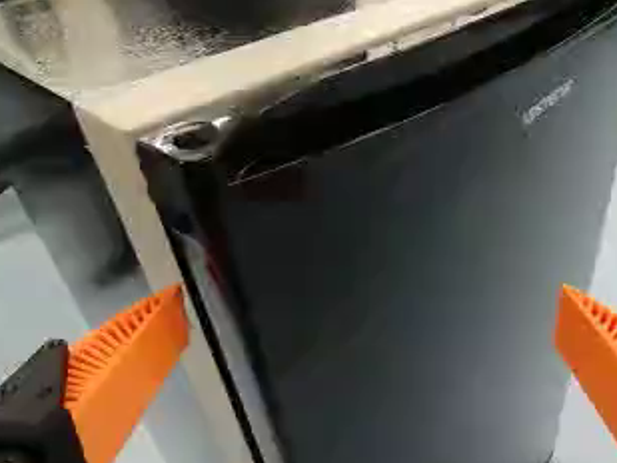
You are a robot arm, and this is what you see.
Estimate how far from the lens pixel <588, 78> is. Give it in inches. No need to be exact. 12 inches
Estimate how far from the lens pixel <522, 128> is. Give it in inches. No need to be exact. 10 inches
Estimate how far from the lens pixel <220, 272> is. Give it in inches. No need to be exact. 6 inches
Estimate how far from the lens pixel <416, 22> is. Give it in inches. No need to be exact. 8 inches
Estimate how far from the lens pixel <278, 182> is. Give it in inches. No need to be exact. 6 inches
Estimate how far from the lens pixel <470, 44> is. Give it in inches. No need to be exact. 9 inches
